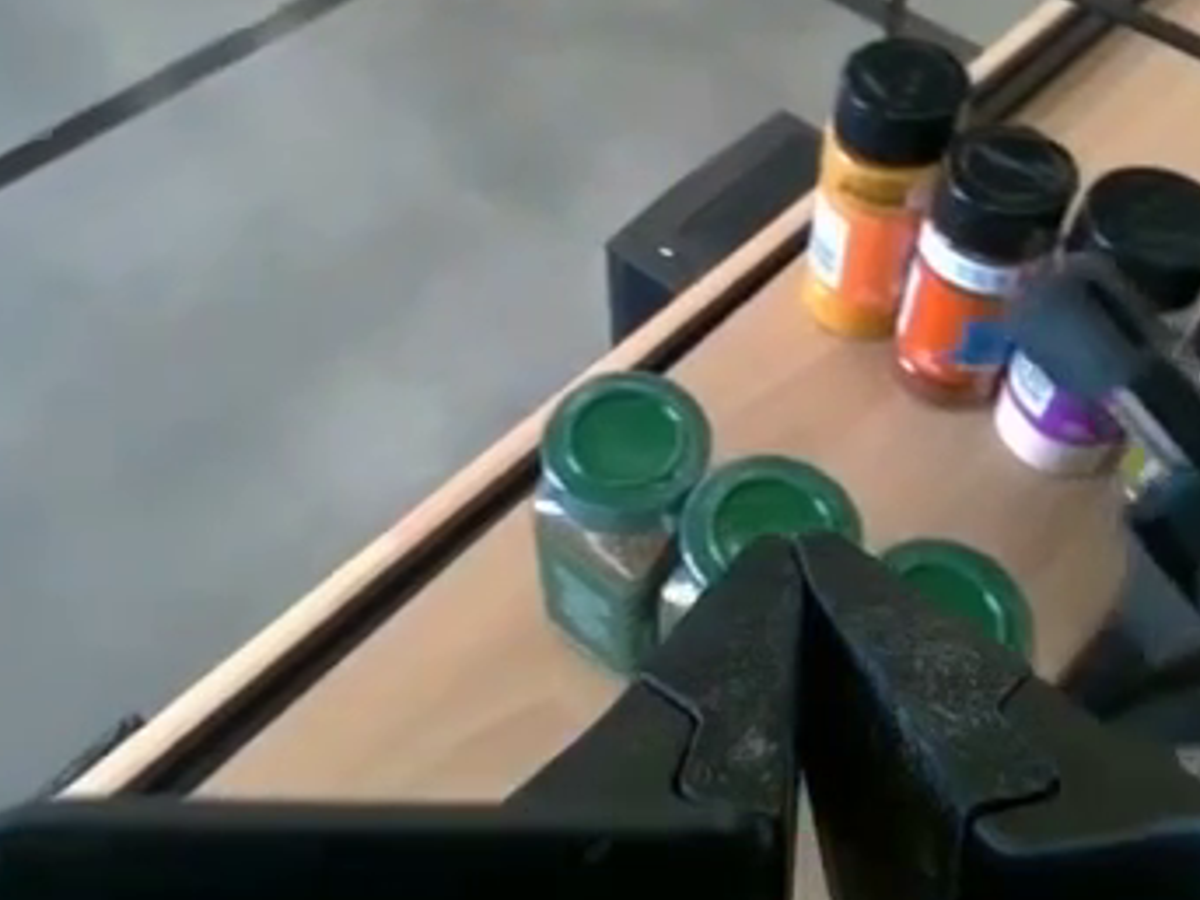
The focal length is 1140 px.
In this image, is the green-capped spice jar at column 624, row 432 narrower than 9 cm? Return a boolean.
Answer: true
The orange jar at column 904, row 82 from the green-capped spice jar at column 624, row 432, distance in centimetres? Round it.
Answer: approx. 17 cm
I need to know which of the orange jar at column 904, row 82 and the green-capped spice jar at column 624, row 432 is farther from the camera.
Answer: the orange jar
